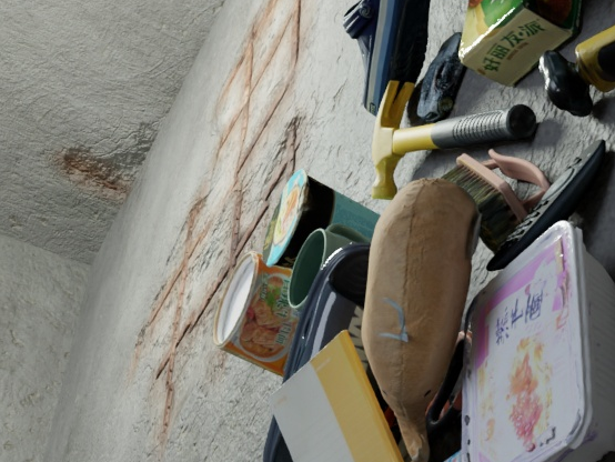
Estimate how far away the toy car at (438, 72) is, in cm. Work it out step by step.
Edge pixels: (457, 32), (428, 123)
True size across the line of sight ≈ 10.4 cm
Size in pixels = √((457 − 428)² + (123 − 32)²) = 96 px
Focal length ≈ 1020 px
Depth = focal length × true size ÷ size in pixels = 1020 × 10.4 ÷ 96 = 110.5 cm
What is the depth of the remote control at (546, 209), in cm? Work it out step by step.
Edge pixels: (607, 148), (490, 271)
True size across the line of sight ≈ 12.9 cm
Size in pixels = √((607 − 490)² + (271 − 148)²) = 170 px
Depth = focal length × true size ÷ size in pixels = 1020 × 12.9 ÷ 170 = 77.4 cm
